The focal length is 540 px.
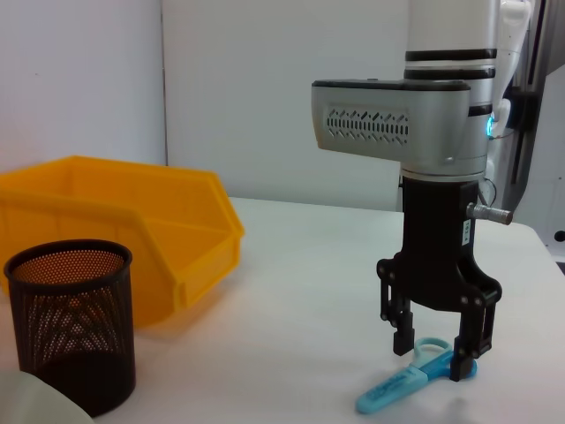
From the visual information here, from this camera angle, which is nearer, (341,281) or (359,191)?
(341,281)

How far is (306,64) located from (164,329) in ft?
1.645

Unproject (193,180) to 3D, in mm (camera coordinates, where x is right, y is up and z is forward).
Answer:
(-86, 35, 561)

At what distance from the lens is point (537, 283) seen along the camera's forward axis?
612 mm

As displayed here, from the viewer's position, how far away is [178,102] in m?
0.891

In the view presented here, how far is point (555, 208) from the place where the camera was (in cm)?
194.4

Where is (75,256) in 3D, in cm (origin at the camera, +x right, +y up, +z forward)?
(-15.2, -3.2, 40.9)

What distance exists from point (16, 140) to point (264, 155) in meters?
0.412

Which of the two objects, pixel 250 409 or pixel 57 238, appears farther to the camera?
pixel 57 238

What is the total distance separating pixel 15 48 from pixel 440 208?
45.1 centimetres

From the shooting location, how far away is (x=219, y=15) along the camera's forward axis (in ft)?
2.747

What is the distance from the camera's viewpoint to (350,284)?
595 mm

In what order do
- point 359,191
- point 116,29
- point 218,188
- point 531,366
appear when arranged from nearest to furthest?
1. point 531,366
2. point 218,188
3. point 116,29
4. point 359,191

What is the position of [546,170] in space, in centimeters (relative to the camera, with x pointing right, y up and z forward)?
(95.4, 15.3, 191.8)

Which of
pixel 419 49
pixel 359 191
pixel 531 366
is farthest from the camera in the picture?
pixel 359 191

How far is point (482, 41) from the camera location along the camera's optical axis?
1.003ft

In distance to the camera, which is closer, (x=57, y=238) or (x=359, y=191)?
(x=57, y=238)

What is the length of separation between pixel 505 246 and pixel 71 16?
2.009ft

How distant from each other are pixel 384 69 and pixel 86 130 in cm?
43.7

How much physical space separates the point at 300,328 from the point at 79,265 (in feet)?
0.676

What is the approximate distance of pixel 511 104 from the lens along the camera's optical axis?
1.876 meters

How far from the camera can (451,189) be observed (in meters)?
0.337

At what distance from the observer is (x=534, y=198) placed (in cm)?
194.6
